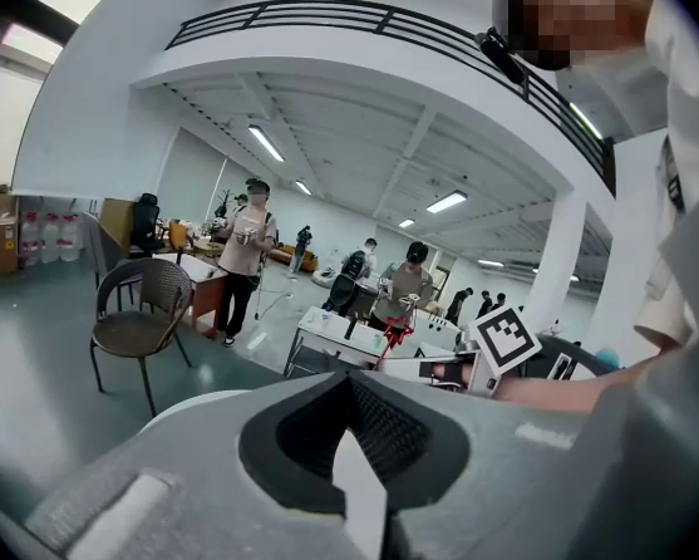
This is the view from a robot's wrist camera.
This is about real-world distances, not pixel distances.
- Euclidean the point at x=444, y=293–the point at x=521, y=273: 2.11 m.
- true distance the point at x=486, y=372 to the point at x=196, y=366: 1.58 m.
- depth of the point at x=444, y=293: 4.86 m.
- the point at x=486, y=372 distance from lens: 0.17 m.
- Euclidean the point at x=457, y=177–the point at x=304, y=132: 2.48 m.
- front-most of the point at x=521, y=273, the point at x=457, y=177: The point at x=457, y=177.
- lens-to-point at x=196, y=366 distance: 1.04 m.
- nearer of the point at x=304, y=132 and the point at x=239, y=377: The point at x=239, y=377.
